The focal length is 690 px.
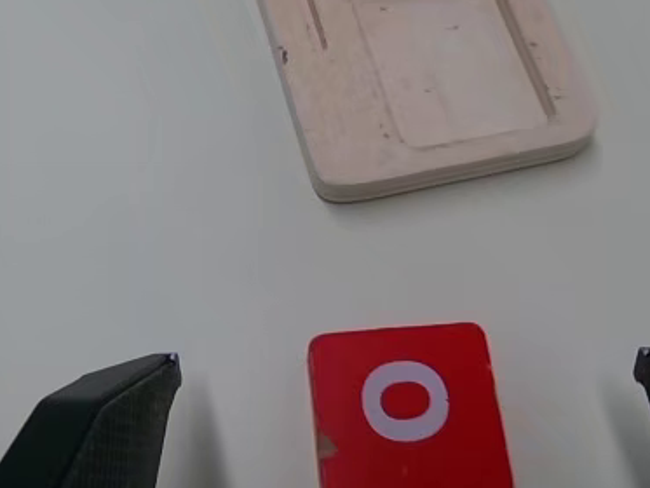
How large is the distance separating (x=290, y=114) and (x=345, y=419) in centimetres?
7.2

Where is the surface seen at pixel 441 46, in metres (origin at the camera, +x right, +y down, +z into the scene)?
(0.026, -0.044, 0.159)

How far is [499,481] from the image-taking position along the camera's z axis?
10.5cm

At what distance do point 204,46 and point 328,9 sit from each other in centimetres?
2.9

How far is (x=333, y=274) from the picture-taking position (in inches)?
5.51

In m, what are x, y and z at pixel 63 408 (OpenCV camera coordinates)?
(-0.028, 0.018, 0.074)

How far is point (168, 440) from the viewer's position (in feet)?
0.398

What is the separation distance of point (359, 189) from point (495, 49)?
0.166 feet

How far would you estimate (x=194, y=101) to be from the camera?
157 mm

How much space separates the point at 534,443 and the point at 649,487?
0.074 feet

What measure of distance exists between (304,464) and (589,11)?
13.1cm

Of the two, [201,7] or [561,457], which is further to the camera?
[201,7]

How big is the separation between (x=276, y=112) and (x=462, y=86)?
4.2 cm

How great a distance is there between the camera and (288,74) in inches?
5.93

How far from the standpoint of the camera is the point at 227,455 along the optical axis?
12.1 centimetres

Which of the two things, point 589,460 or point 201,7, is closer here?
point 589,460

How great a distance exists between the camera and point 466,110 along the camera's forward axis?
0.153m

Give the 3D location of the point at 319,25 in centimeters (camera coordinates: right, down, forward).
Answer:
(-0.1, -4.9, 15.9)

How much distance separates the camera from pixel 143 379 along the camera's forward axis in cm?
9.0

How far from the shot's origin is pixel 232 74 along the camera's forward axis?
161 mm
